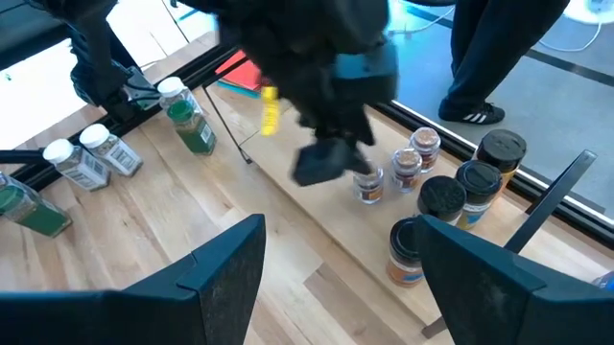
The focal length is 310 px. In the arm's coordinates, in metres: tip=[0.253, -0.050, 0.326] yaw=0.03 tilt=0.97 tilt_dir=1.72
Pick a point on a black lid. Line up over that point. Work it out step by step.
Black lid: at (478, 175)
Spot straight below the gripper: (368, 341)
Gap right in the picture ≈ 0.131 m
Gap up in the picture ≈ 0.135 m
Picture right, in the arm's axes = (cos(yaw), sin(yaw)) = (cos(0.03), sin(0.03)) = (1.000, 0.030)
Picture up, in the arm's axes = (-sin(yaw), cos(yaw)) = (-0.030, 1.000)
Move = gap right · picture right + gap up · picture up = 0.131 · (1.000, 0.030) + 0.135 · (-0.030, 1.000) = (0.127, 0.139) m
Target = tip + move = (0.253, -0.050) + (0.127, 0.139) = (0.380, 0.089) m
Length of the move = √(0.127² + 0.139²) = 0.188 m
Lined up before moving (within 0.02 m)? 0.188 ≥ 0.02, so no
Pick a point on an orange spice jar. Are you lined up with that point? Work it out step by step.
Orange spice jar: at (404, 267)
Spot straight below the gripper: (368, 341)
Gap right in the picture ≈ 0.045 m
Gap up in the picture ≈ 0.054 m
Picture right, in the arm's axes = (cos(yaw), sin(yaw)) = (cos(0.03), sin(0.03)) = (1.000, 0.030)
Picture up, in the arm's axes = (-sin(yaw), cos(yaw)) = (-0.030, 1.000)
Move = gap right · picture right + gap up · picture up = 0.045 · (1.000, 0.030) + 0.054 · (-0.030, 1.000) = (0.043, 0.055) m
Target = tip + move = (0.253, -0.050) + (0.043, 0.055) = (0.296, 0.005) m
Length of the move = √(0.043² + 0.055²) = 0.070 m
Lined up (within 0.02 m)? 0.070 ≥ 0.02, so no
